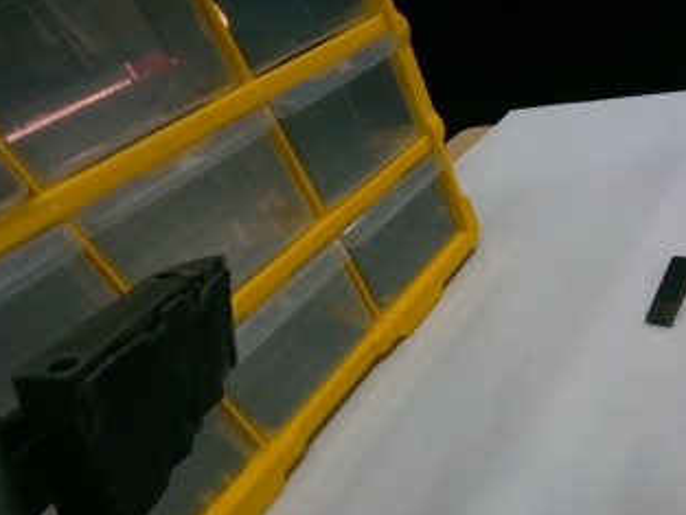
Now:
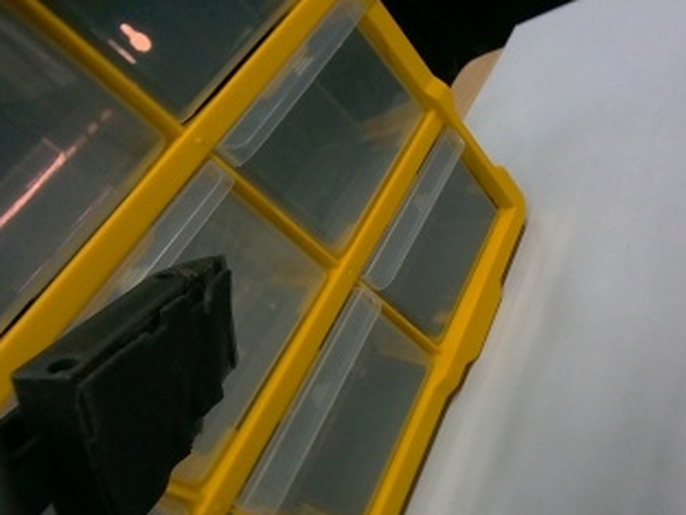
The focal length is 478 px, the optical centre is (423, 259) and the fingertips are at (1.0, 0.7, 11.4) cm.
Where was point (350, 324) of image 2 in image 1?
[320, 264]
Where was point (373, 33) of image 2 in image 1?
[399, 66]
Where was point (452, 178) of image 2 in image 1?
[427, 189]
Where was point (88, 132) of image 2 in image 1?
[171, 63]
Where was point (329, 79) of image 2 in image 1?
[359, 86]
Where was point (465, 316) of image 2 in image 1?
[408, 299]
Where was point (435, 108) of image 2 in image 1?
[428, 134]
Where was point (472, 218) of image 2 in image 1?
[434, 230]
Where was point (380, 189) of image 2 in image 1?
[370, 177]
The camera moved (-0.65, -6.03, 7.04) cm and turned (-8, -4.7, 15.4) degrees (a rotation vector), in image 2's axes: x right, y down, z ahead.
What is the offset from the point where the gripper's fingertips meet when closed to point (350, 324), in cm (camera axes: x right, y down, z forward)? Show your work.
In image 1: (320, 264)
Lens distortion: small
With the camera's turn undone = (320, 264) rotated by (8, 4.7, -15.4) degrees = (356, 220)
Parallax in y = 220 - 324 = -104 px
Pixels from centre = 220 - 259 = -39 px
Depth = (focal length * move down - pixels from centre * move ahead) / parallax = (478 * (-6.03) - (-39) * 7.04) / (-104) = (-2882.34 - (-274.56)) / (-104) = -2607.78 / (-104) = 25.1 cm
Right of the camera = (x - centre x) * depth / focal length = (350 - 423) * 25.1 / 478 = -3.8 cm
Down from the camera = (y - centre y) * depth / focal length = (324 - 259) * 25.1 / 478 = 3.4 cm
From the fingertips = (right, down, depth) - fingertips = (-3.8, 3.4, 25.1) - (1.0, 0.7, 11.4) = (-4.8, 2.7, 13.7) cm
Between the fingers? no
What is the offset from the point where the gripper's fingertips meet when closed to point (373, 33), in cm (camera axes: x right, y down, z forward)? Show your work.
In image 1: (399, 66)
Lens distortion: small
With the camera's turn undone = (399, 66) rotated by (8, 4.7, -15.4) degrees = (375, -6)
Parallax in y = -6 - 33 = -39 px
Pixels from centre = -6 - 259 = -265 px
Depth = (focal length * move down - pixels from centre * move ahead) / parallax = (478 * (-6.03) - (-265) * 7.04) / (-39) = (-2882.34 - (-1865.6)) / (-39) = -1016.74 / (-39) = 26.1 cm
Right of the camera = (x - centre x) * depth / focal length = (373 - 423) * 26.1 / 478 = -2.7 cm
Down from the camera = (y - centre y) * depth / focal length = (33 - 259) * 26.1 / 478 = -12.3 cm
From the fingertips = (right, down, depth) - fingertips = (-2.7, -12.3, 26.1) - (1.0, 0.7, 11.4) = (-3.7, -13.0, 14.7) cm
Between the fingers? no
